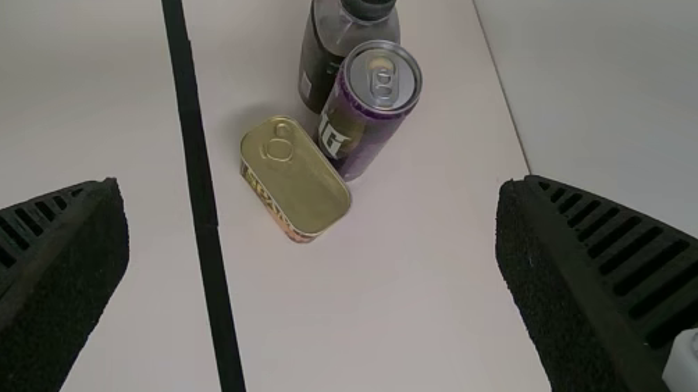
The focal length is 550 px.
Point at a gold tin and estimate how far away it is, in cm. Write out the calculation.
Pixel: (287, 171)
Opposite edges: (255, 128), (328, 226)
Size in pixels = √((328 − 255)² + (226 − 128)²) = 122 px
Physical size ≈ 9.9 cm
Distance from the camera = focal length × physical size / size in pixels = 550 × 9.9 / 122 = 44.6 cm
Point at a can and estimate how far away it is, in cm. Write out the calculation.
Pixel: (376, 89)
Opposite edges: (335, 83), (394, 130)
Size in pixels = √((394 − 335)² + (130 − 83)²) = 75 px
Physical size ≈ 5.1 cm
Distance from the camera = focal length × physical size / size in pixels = 550 × 5.1 / 75 = 37.4 cm
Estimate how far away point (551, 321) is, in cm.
8.5
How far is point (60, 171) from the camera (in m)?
0.444
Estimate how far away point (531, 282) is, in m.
0.093
